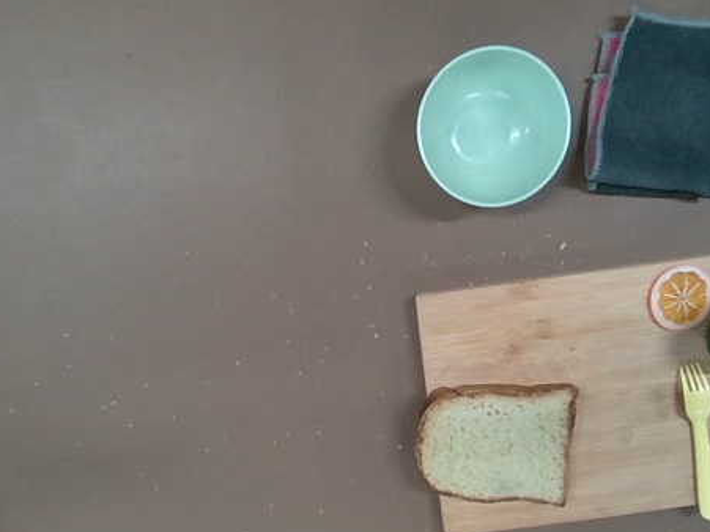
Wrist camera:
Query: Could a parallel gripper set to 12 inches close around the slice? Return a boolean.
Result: true
